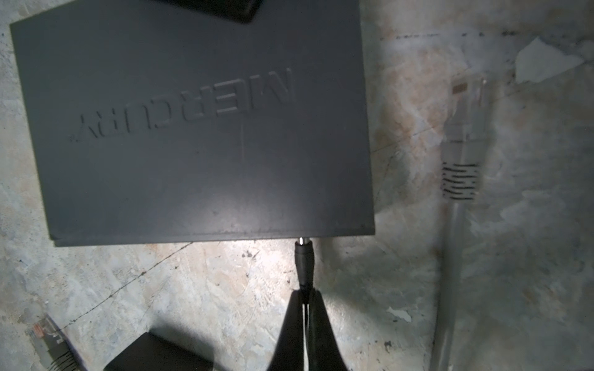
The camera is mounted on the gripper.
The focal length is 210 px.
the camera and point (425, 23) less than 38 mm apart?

no

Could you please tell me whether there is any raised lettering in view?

Yes, there is.

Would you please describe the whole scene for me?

A dark, flat rectangular box with embossed lettering lies on a worn, mottled surface. A thin black gripper tip reaches up from the bottom near the box's edge, and a pale cable with a clear plug lies to the right. Parts of other dark objects and another clear plug show at the edges of the view.

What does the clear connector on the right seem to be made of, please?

Transparent plastic

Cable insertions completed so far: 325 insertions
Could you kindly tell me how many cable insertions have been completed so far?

So far, 325 insertions have been completed.

